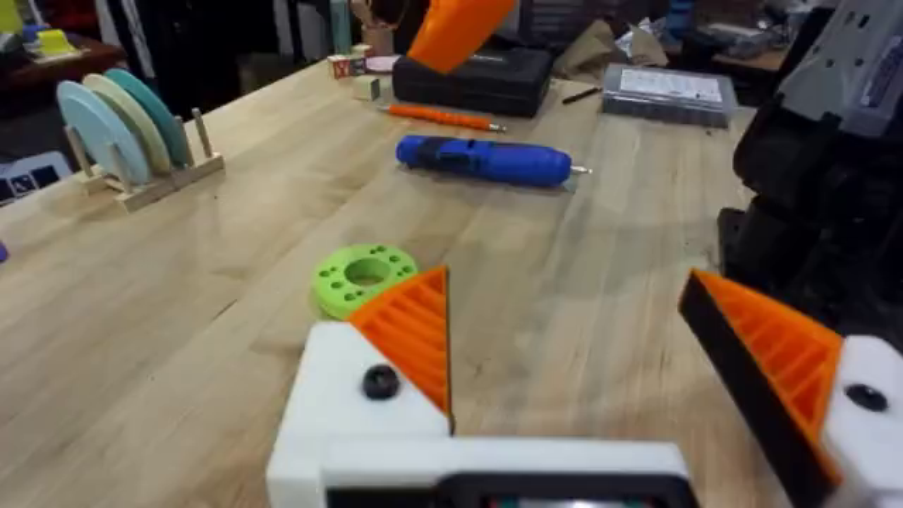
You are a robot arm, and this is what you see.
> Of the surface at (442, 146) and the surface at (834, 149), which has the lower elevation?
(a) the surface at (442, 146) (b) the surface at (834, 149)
a
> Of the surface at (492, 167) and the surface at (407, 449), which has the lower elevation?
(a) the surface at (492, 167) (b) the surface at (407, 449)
a
